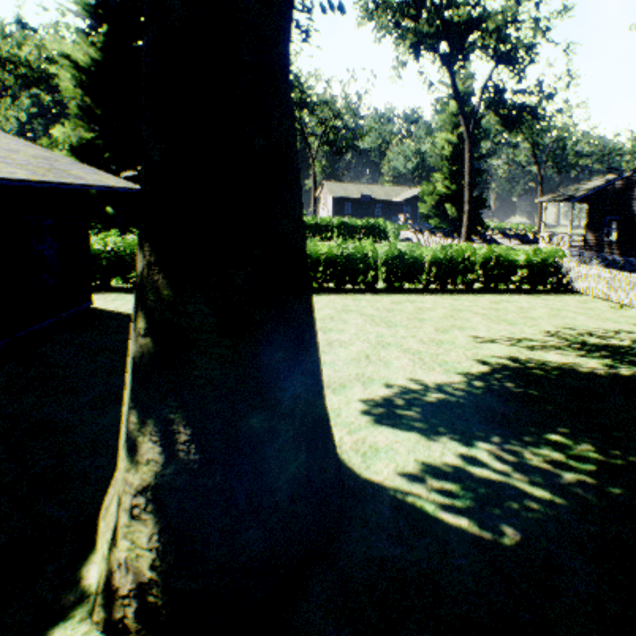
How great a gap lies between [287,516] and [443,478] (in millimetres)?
2701

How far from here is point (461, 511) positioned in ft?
19.4

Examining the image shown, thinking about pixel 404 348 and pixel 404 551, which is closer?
pixel 404 551

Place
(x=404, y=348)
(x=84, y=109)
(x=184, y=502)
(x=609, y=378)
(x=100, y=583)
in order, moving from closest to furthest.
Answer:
1. (x=184, y=502)
2. (x=100, y=583)
3. (x=609, y=378)
4. (x=404, y=348)
5. (x=84, y=109)

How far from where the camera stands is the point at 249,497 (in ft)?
14.5

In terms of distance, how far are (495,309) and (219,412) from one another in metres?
15.2

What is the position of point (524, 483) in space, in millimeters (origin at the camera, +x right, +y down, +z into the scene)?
(2711, 2145, 6500)

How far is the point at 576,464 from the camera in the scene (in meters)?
6.97

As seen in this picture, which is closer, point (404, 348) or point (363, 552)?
point (363, 552)

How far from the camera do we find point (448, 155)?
45.2 m

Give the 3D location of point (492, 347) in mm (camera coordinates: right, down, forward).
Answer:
(4563, 746, 12774)

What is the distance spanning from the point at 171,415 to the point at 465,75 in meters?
48.7

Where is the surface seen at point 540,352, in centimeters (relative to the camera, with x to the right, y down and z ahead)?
(570, 86, 1245)

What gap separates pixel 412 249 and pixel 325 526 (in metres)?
16.9

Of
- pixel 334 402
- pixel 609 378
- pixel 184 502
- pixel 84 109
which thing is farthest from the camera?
pixel 84 109

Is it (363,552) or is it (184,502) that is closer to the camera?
(184,502)

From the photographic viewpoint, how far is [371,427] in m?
8.07

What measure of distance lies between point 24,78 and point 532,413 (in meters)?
63.0

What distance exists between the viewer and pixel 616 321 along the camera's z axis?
16.2 m

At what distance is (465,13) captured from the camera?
28441 mm

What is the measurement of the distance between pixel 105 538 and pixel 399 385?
6.01 metres

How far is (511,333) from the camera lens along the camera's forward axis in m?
14.3

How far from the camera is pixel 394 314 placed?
16331 mm
